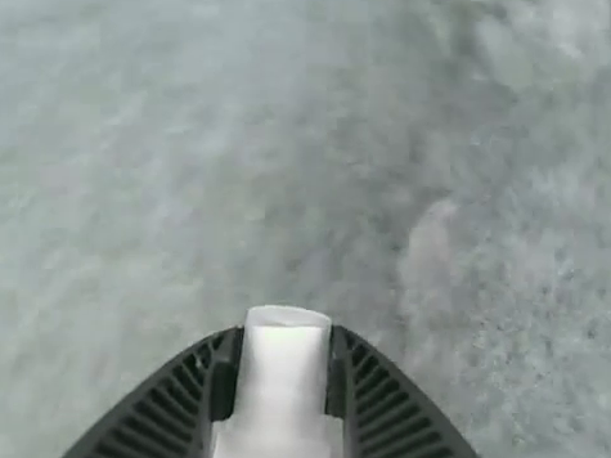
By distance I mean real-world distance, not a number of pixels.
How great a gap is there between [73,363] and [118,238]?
5.8cm

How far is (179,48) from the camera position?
28.6 centimetres

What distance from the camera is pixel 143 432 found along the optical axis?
98 mm

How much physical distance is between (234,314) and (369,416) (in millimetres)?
159

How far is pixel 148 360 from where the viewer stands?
253 millimetres

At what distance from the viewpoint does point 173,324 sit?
25.5 centimetres

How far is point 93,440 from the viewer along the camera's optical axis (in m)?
0.092

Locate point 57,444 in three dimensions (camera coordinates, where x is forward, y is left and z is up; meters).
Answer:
(0.247, 0.106, -0.092)

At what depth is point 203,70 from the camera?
0.939ft

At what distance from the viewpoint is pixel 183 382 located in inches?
4.52

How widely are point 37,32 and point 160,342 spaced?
0.562 ft

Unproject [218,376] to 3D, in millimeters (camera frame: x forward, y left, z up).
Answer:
(119, 18, -30)

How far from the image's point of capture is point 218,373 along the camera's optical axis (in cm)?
11.9

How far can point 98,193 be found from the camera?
0.275 meters

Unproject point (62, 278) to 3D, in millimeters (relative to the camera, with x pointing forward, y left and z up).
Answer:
(266, 110, -23)

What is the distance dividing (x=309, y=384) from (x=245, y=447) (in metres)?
0.020
